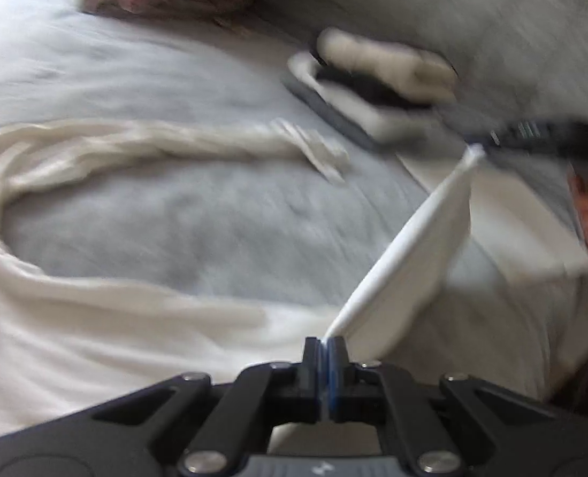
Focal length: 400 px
What depth would a depth sensor at the camera report for point (x=92, y=166) (mm)? Leave out the unit.
288

How far from point (x=581, y=199) is the white long-sleeved garment at (x=59, y=345) (mm)? Leave out the unit.
400

Has point (x=422, y=422) got more than 200 mm of space between it and the camera? True or false?
False.

Check which of point (x=495, y=344) and point (x=92, y=404) is farther from the camera.
point (x=495, y=344)

Camera-wise, the white long-sleeved garment at (x=59, y=345) or point (x=477, y=418), which is closer?
point (x=477, y=418)

Of point (x=581, y=199) and point (x=479, y=13), which lies nearer to the camera?
point (x=581, y=199)

